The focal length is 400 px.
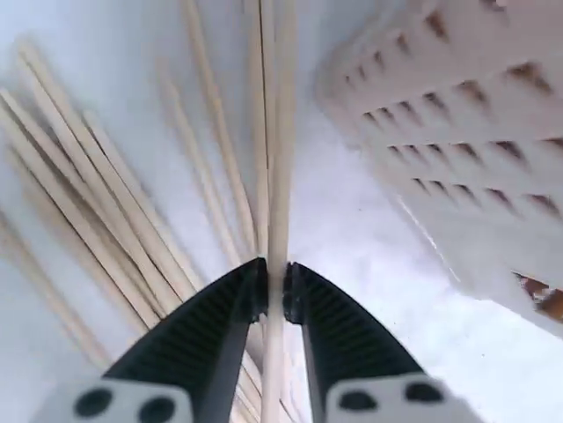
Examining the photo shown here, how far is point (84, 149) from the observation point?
6.46 inches

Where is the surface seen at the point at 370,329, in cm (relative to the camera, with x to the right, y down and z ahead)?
(2.0, 2.9, 9.9)

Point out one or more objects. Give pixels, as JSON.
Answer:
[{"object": "basket wall", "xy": [457, 168]}]

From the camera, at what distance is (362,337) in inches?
3.75

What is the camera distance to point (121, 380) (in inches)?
3.15

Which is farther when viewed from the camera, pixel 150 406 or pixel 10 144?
pixel 10 144

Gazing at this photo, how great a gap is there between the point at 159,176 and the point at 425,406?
0.14 meters

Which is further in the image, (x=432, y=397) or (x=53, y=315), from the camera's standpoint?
(x=53, y=315)

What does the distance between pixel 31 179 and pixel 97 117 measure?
37 mm

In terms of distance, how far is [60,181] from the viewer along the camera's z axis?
0.541 ft

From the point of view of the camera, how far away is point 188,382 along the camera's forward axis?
81 mm

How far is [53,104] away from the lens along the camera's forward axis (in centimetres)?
15.9

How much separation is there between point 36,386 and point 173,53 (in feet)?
0.52

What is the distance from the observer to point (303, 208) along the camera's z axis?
180mm

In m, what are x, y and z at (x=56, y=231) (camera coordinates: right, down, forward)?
(-0.099, 0.008, 0.168)

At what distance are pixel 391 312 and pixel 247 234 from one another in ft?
0.26

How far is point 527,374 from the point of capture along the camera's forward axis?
0.21 m
